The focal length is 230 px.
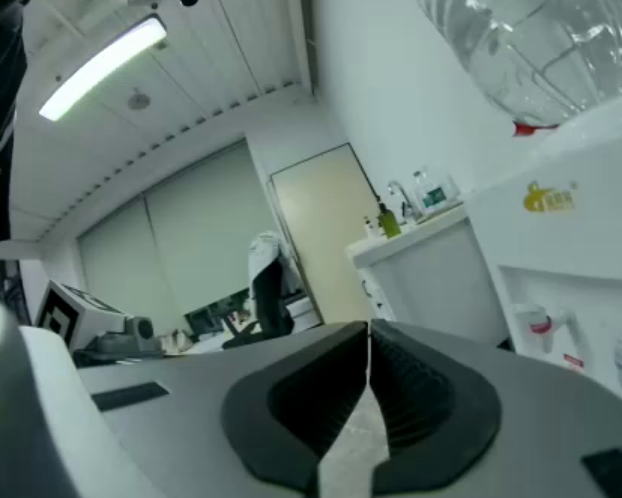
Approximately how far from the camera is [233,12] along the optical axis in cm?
122.0

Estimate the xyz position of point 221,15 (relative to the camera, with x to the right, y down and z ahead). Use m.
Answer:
(-0.830, -1.715, 1.221)

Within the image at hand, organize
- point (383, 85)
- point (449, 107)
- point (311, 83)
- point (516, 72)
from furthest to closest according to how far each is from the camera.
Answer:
point (311, 83) > point (383, 85) > point (449, 107) > point (516, 72)

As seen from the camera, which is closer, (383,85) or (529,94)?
(529,94)

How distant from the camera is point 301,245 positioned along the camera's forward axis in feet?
6.468

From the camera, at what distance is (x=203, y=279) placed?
2.546m

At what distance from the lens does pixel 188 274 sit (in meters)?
2.583

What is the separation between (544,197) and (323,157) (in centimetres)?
207.8

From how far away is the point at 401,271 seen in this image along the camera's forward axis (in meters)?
0.676

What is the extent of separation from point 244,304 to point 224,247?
633 mm

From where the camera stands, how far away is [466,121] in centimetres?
49.7

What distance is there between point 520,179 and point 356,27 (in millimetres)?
1232

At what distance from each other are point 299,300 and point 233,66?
2.411 meters

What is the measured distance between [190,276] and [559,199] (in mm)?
2940

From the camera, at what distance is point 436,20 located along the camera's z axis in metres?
0.172

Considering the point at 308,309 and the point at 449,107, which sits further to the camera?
the point at 308,309

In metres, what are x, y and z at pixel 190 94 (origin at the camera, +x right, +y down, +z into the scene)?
(-1.321, -1.480, 1.952)

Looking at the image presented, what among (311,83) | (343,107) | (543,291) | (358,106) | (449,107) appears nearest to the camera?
(543,291)

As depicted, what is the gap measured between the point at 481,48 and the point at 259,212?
240.7cm

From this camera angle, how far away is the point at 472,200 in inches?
8.82

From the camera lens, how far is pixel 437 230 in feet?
2.100

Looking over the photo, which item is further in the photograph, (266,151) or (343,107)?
(266,151)

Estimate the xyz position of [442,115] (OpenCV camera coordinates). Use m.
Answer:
(0.429, -0.447, 0.589)
